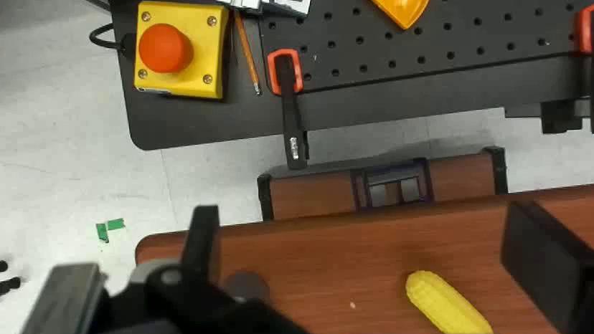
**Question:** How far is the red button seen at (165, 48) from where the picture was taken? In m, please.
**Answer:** 0.425 m

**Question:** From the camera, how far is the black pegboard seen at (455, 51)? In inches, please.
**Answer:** 18.7 in

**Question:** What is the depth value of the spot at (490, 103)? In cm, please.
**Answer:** 48.9 cm

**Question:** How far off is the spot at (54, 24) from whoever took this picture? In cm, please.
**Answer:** 121.3 cm

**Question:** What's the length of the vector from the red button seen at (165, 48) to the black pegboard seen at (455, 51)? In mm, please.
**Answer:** 253 mm

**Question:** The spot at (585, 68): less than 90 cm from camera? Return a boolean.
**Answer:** true

